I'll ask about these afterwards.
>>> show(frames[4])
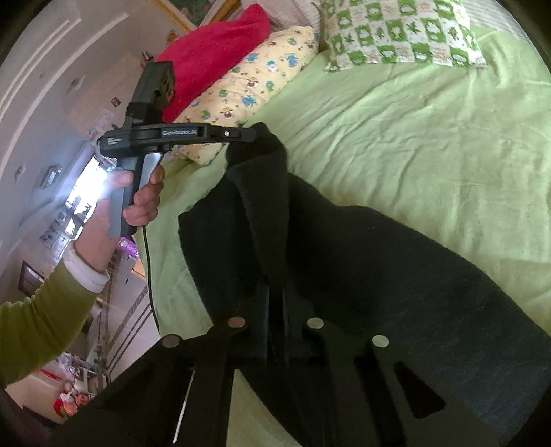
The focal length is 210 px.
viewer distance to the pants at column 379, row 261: 0.12 metres
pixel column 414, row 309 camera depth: 0.10 metres
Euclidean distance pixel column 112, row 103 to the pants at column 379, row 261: 3.00 metres
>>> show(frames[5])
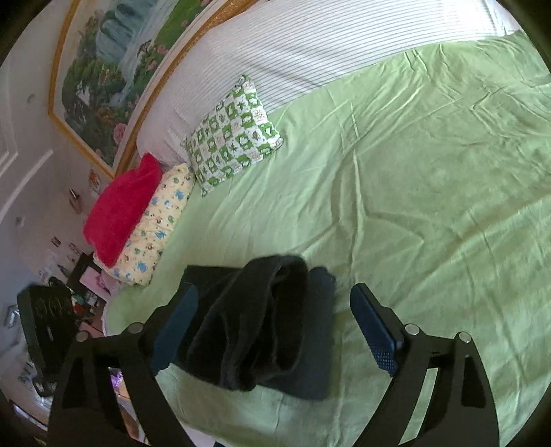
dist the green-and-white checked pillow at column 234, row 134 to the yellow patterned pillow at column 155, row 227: 0.42 metres
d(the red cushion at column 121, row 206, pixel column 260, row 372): 0.74 metres
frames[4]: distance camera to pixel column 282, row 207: 0.16 metres
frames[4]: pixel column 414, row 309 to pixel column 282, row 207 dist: 0.12 metres
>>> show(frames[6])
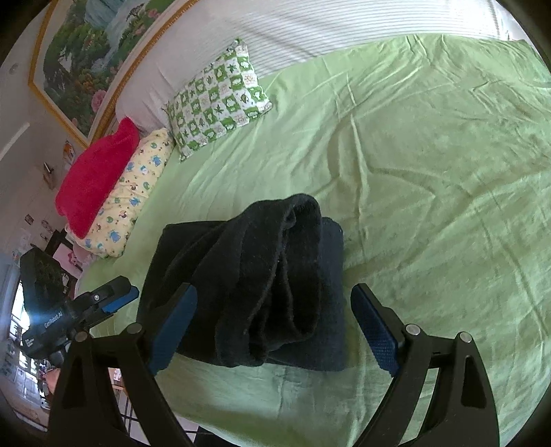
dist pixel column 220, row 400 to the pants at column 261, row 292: 0.16 metres
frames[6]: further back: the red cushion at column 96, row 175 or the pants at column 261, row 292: the red cushion
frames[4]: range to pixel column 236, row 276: 0.18 metres
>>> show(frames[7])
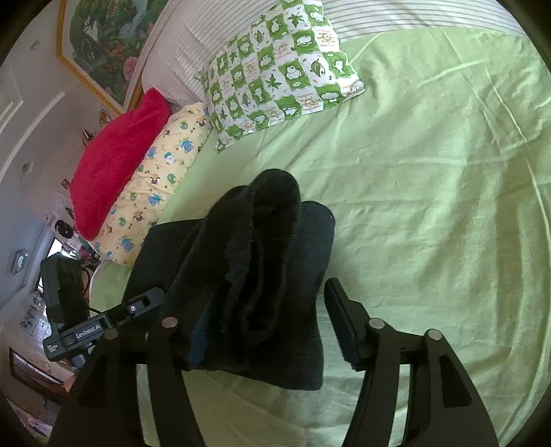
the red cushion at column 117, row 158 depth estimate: 0.42 metres
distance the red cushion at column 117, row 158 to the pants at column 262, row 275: 0.55 metres
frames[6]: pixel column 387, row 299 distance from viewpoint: 0.13 metres
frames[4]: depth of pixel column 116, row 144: 0.15 metres
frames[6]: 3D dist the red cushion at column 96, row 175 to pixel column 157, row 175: 0.23 metres
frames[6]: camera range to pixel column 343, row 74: 0.36 metres
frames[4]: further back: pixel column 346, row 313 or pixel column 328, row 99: pixel column 328, row 99
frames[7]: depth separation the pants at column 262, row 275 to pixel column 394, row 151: 0.06 metres
